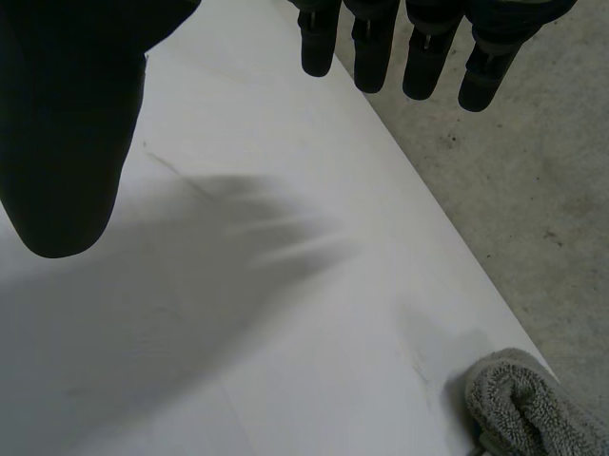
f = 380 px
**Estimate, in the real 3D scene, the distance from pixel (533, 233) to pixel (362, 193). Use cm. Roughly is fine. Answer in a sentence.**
Between pixel (533, 233) and pixel (362, 193), the distance is 34 cm.

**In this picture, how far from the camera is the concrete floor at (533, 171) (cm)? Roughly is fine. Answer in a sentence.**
The distance from the camera to the concrete floor at (533, 171) is 55 cm.

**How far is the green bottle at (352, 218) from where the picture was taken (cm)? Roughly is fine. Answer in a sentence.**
I can't spot any green bottle.

